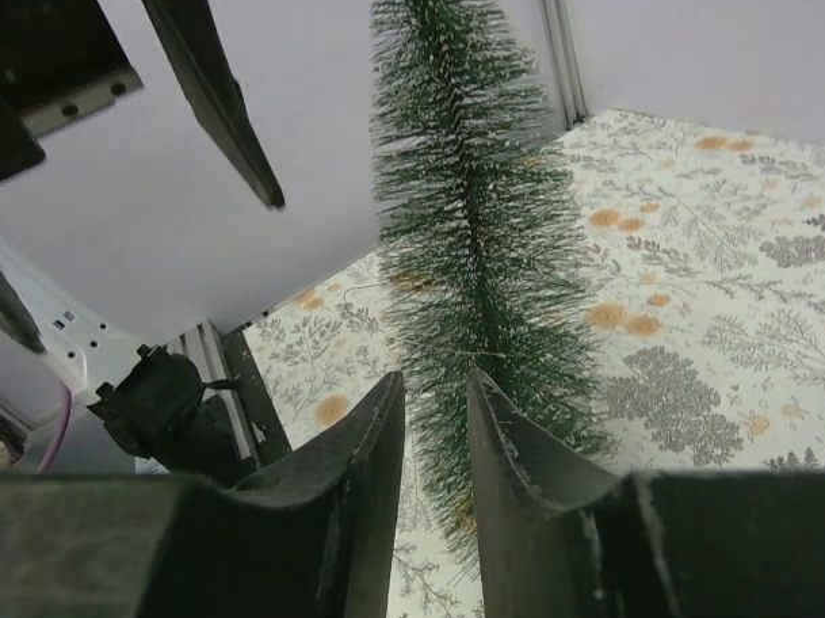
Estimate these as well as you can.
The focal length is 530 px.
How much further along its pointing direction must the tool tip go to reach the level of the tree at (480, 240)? 11.0 centimeters
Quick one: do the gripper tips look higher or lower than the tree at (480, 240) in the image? lower
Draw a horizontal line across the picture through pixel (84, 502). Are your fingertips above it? yes
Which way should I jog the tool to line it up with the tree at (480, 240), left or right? right
